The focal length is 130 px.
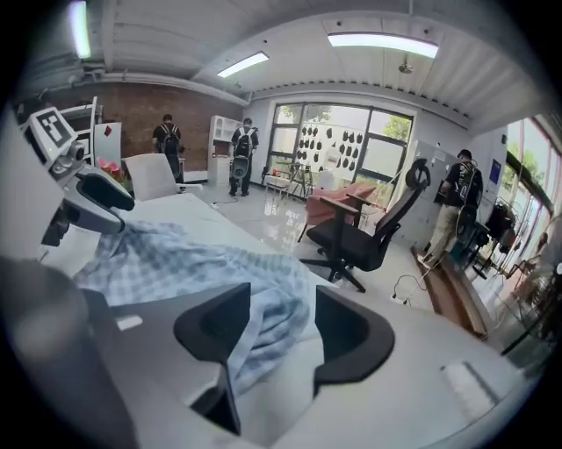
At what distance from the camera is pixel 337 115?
2522mm

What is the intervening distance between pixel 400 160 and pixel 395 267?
225.4 cm

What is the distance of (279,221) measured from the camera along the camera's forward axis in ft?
7.035

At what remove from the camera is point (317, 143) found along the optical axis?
3.025 metres

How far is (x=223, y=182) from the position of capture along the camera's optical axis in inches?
136.71

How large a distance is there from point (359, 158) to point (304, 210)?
5.816 ft

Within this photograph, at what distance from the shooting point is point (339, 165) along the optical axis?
290.6cm

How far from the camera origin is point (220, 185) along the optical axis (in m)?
3.453

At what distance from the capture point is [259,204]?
2.656 m

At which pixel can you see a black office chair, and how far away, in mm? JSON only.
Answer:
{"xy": [360, 237], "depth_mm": 1016}

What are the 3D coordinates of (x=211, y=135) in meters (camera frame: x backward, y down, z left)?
(-3.013, -2.359, 2.027)

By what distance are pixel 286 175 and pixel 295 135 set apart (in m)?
1.157

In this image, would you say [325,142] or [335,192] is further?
[325,142]

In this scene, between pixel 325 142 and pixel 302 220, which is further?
pixel 325 142

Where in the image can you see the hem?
[255,325]

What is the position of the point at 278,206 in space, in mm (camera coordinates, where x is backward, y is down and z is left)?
(-2737, -295, 118)

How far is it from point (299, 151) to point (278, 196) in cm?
139.9

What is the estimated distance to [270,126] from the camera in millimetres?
3380

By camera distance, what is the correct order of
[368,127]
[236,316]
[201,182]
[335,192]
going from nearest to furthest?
[236,316], [335,192], [368,127], [201,182]
